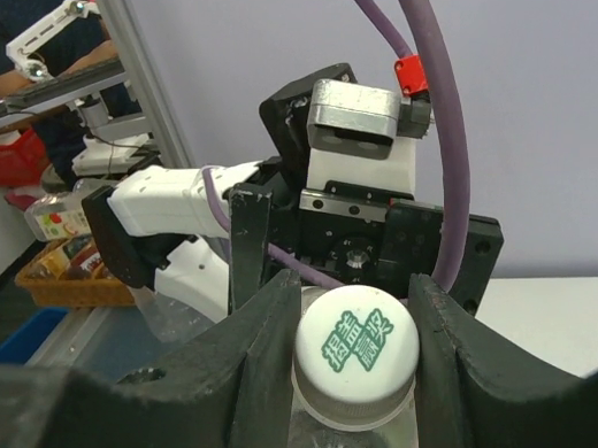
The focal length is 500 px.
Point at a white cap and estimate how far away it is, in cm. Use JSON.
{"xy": [355, 347], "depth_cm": 11.7}
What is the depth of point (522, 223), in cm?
74.4
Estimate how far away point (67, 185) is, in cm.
162.6
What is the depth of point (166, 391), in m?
0.063
